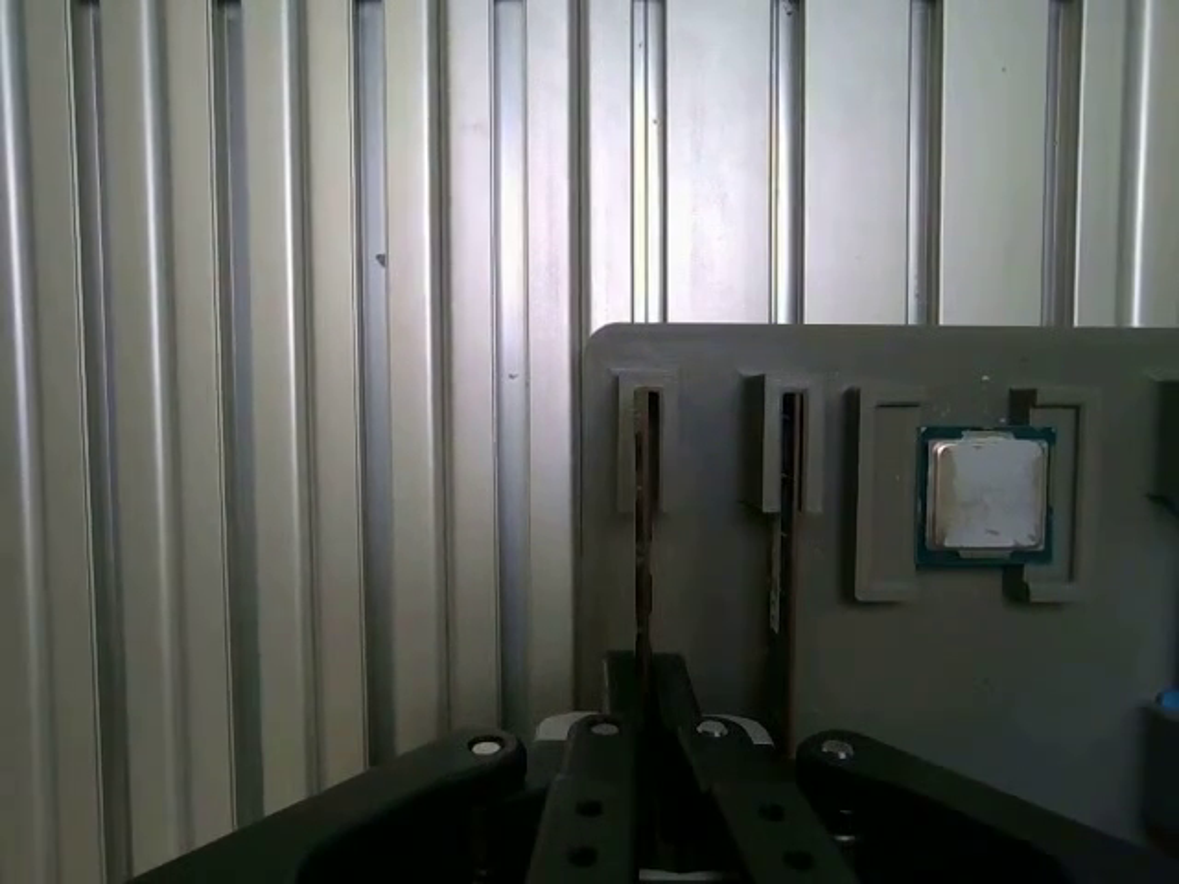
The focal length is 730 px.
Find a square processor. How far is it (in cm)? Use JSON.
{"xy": [984, 514], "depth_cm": 19.0}
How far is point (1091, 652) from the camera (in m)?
0.204
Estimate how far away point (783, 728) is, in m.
0.196
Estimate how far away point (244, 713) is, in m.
0.213
